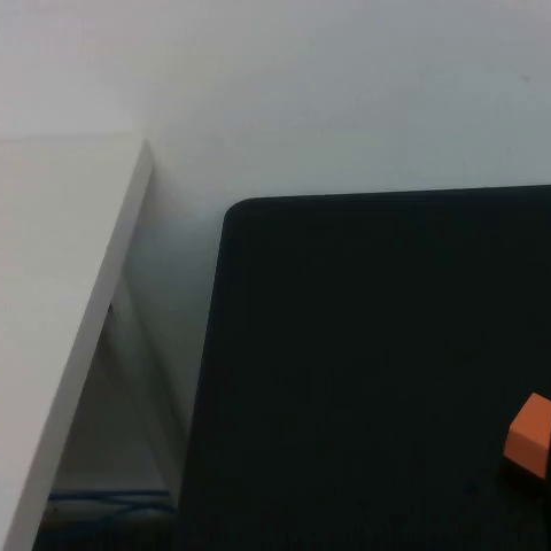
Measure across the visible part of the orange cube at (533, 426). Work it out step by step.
Physical size ≈ 5.4 cm
Edges: (523, 466), (541, 396)
Apparent size = √((541 − 523)² + (466 − 396)²) = 72 px
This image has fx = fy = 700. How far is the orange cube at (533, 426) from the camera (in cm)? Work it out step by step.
Depth = focal length × physical size / apparent size = 700 × 5.4 / 72 = 52.5 cm
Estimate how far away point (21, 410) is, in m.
0.482
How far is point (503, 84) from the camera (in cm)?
69.1
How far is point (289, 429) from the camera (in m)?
0.559
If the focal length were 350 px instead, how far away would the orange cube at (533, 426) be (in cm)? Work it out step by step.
Depth = focal length × physical size / apparent size = 350 × 5.4 / 72 = 26.3 cm
